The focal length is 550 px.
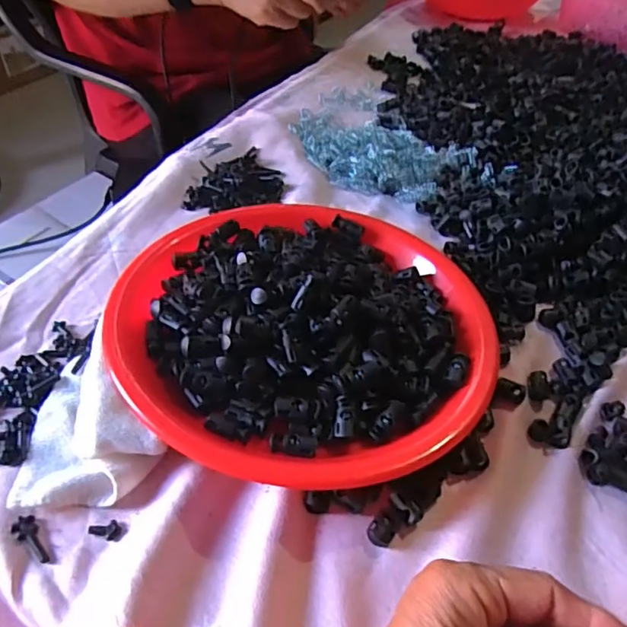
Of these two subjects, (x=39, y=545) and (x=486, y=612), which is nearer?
(x=486, y=612)

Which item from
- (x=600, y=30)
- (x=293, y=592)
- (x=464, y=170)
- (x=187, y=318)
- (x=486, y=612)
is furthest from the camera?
(x=600, y=30)

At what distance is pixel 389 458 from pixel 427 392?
48mm

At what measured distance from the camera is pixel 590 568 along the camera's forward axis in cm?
30.8

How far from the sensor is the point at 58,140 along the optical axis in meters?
1.344

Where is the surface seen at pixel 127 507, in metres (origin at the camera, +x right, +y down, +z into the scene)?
(-0.106, 0.111, 0.313)

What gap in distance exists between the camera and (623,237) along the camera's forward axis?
453 mm

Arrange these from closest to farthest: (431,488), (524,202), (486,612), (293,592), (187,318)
(486,612) → (293,592) → (431,488) → (187,318) → (524,202)

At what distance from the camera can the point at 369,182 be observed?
530mm

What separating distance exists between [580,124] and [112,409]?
57.6 cm

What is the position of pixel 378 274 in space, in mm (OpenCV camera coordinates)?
(50, -30, 419)

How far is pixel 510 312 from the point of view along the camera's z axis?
430 mm

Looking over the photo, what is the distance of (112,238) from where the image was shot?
0.454m

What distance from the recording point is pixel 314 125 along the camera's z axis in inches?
23.07

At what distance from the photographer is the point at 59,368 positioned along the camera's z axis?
362 millimetres

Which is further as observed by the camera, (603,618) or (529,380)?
(529,380)

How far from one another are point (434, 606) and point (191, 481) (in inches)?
5.83

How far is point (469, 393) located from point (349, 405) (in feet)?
0.253

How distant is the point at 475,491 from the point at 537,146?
0.391 m

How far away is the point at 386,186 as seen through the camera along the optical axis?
1.729 ft

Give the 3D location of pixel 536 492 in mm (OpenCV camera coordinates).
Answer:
(136, 110, 336)

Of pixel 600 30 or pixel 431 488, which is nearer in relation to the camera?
pixel 431 488

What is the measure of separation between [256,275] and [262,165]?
0.647ft
